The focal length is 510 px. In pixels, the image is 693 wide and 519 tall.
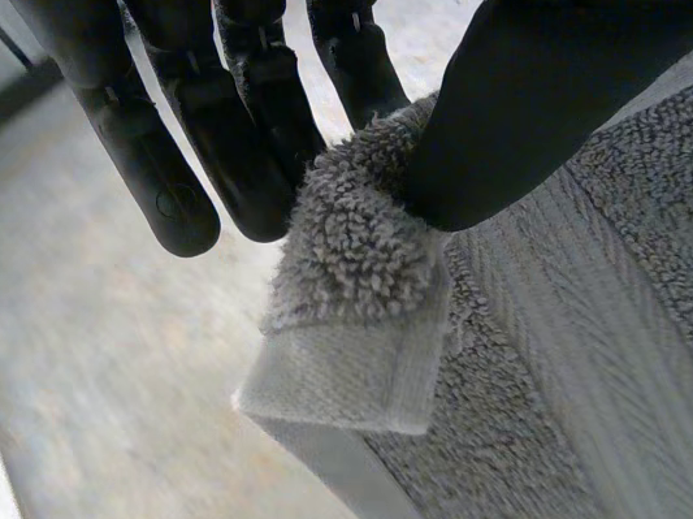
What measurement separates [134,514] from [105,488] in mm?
56

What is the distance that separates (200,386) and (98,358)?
18.0 centimetres

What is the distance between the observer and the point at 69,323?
2.486 feet

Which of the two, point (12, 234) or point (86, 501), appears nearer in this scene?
point (86, 501)

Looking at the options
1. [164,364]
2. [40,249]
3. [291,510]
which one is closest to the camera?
[291,510]

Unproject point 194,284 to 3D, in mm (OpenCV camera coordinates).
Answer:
(-222, 36, 736)

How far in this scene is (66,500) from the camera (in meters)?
0.604

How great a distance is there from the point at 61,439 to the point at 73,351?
127 mm

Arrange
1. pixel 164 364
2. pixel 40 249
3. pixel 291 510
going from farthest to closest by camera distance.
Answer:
pixel 40 249, pixel 164 364, pixel 291 510

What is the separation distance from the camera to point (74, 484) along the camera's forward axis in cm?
61.2

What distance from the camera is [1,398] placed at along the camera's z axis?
712 millimetres

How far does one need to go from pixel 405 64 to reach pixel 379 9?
0.198m

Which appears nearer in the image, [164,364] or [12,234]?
[164,364]

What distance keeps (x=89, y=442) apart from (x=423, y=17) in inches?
35.07

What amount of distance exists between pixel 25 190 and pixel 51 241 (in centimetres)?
19.4

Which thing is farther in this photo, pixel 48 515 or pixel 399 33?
pixel 399 33

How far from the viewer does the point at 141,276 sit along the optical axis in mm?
771

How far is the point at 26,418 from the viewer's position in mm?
683

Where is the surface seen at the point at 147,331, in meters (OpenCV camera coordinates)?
(-0.282, 0.101, 0.712)

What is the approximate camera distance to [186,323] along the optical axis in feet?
2.304

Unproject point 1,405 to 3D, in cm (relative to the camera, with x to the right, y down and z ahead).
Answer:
(-49.2, 20.8, 70.7)

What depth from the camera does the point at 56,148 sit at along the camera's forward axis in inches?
40.84

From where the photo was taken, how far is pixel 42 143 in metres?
1.063
